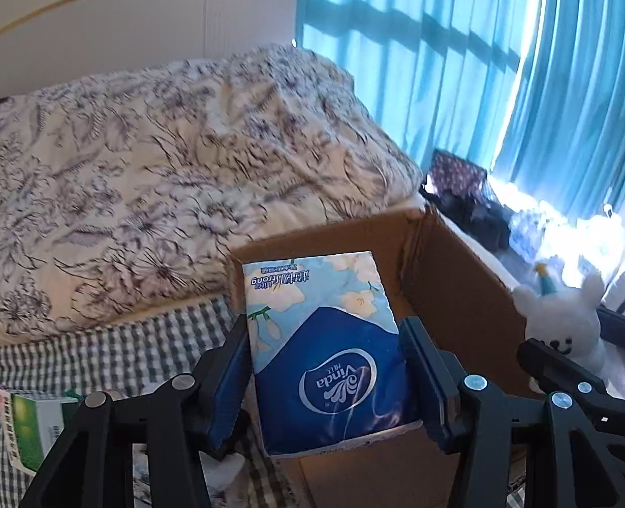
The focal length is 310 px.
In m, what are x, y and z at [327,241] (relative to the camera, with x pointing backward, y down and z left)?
(-0.312, -0.012, -0.015)

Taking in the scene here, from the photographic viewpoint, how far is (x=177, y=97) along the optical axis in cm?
53.1

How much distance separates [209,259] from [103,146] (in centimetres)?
36.1

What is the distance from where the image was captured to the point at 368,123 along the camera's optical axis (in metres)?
0.613

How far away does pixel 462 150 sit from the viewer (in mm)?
1801

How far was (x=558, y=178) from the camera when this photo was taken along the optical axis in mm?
1524

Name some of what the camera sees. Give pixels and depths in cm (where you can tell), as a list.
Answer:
- green medicine box [30,417]
- toy [563,321]: 11.4 cm
- checked cloth [111,351]: 35.0 cm
- open cardboard box [446,275]: 32.3 cm

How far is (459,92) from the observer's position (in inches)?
58.82

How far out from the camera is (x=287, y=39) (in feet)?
3.167

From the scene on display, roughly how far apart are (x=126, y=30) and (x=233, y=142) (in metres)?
0.787

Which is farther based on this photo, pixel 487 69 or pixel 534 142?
pixel 534 142

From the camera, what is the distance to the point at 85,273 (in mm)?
359

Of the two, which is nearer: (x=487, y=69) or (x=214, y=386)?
(x=214, y=386)

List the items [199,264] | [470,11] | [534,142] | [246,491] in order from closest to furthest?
[246,491] < [199,264] < [470,11] < [534,142]

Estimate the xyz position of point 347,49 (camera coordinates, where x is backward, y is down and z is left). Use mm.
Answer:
(-1137, -877, -141)

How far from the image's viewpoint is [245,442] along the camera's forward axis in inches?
11.07

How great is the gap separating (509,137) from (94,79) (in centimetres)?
228.5

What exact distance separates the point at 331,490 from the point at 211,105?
0.614 meters
